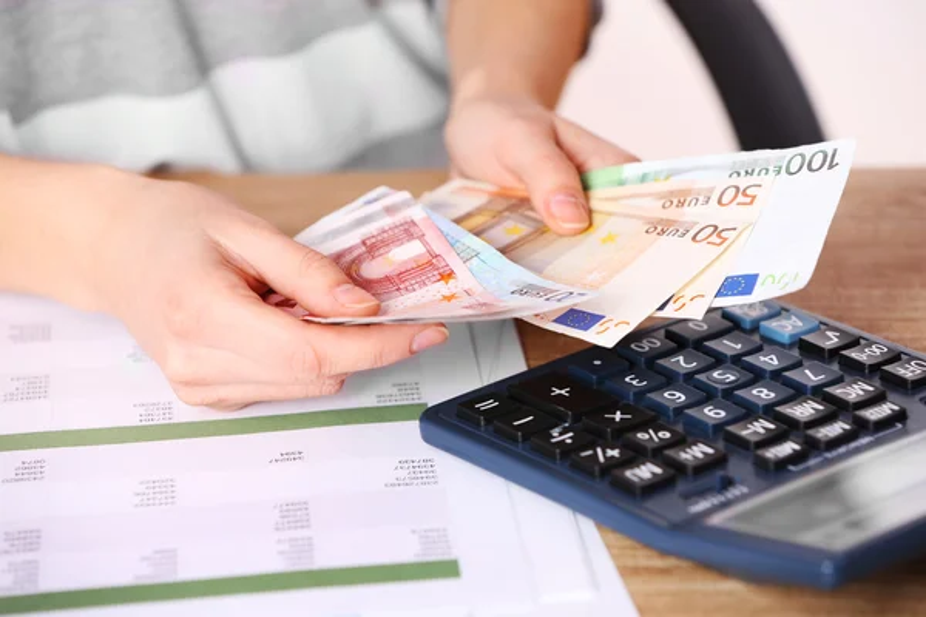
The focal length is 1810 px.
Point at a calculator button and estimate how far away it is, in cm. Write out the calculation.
Pixel: (559, 395)
Endpoints: (508, 387), (615, 401)
Size in the image = sqrt((615 - 508)**2 + (401 - 387)**2) = 108 px
Real size ~ 3.0 cm
Distance from the camera = focal length * real size / size in the image = 1810 * 3.0 / 108 = 50.3 cm
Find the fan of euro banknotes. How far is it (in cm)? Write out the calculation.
Pixel: (599, 266)
Endpoints: (266, 298), (831, 219)
Size in the image = sqrt((831 - 266)**2 + (298 - 219)**2) = 570 px
Real size ~ 18.0 cm
Distance from the camera = focal length * real size / size in the image = 1810 * 18.0 / 570 = 57.2 cm
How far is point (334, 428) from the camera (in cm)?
52.1
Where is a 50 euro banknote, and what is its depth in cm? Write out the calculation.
Pixel: (611, 246)
Endpoints: (435, 212), (757, 218)
Size in the image = sqrt((757 - 435)**2 + (218 - 212)**2) = 322 px
Real size ~ 10.3 cm
Distance from the camera = focal length * real size / size in the image = 1810 * 10.3 / 322 = 57.9 cm
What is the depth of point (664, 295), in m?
0.539
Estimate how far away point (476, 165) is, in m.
0.666
